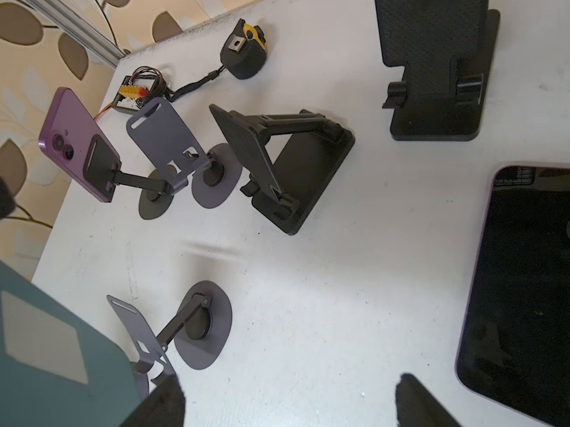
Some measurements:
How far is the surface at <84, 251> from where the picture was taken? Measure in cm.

51.4 centimeters

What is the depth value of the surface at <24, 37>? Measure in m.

0.618 meters

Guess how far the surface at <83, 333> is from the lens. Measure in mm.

147 millimeters

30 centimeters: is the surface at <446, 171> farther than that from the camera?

No

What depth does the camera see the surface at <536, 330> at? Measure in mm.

177 millimeters

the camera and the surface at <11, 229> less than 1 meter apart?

Yes

